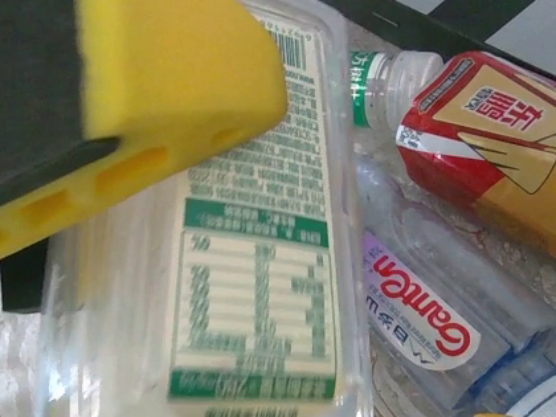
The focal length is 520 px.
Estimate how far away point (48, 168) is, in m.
0.06
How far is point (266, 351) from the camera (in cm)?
7.8
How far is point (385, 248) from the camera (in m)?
0.20
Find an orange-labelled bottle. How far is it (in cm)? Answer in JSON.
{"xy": [511, 143], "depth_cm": 19.6}
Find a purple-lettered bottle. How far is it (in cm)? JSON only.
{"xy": [430, 313], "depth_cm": 18.4}
